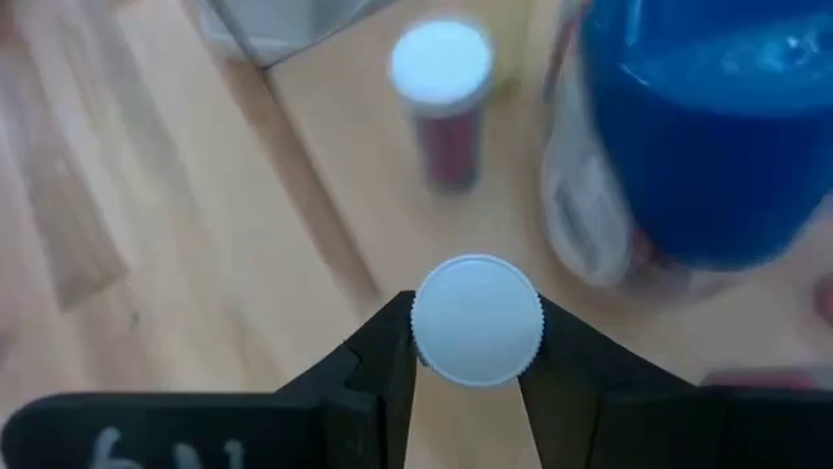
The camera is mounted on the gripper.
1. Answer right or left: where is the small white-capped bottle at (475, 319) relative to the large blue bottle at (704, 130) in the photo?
Left.
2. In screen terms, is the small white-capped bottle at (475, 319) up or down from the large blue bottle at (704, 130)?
Down.
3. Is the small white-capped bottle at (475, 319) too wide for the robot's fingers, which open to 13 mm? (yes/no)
Yes.
